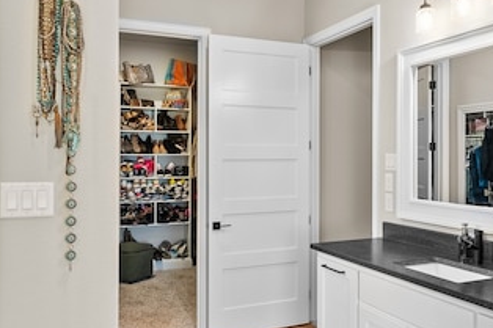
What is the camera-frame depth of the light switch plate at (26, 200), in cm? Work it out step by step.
Edge pixels: (0, 200), (54, 200)
Actual size parallel to the image plane: about 17.0 cm
Apparent size = 54 - 0 = 54 px
Focal length: about 510 px
Depth = focal length * actual size / apparent size = 510 * 17.0 / 54 = 160.6 cm
